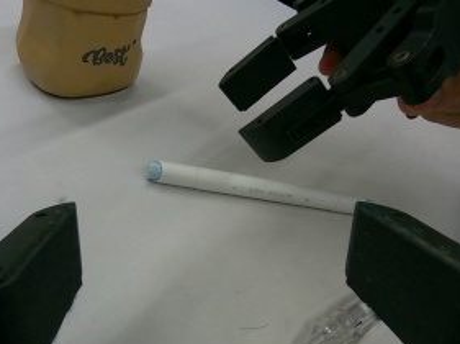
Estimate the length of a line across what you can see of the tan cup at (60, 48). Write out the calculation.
Real size ~ 7.9 cm
Endpoints: (17, 48), (141, 48)
Size in pixels = 141 - 17 = 124 px
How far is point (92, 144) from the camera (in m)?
0.213
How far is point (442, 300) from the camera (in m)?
0.070
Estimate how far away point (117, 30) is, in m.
0.216
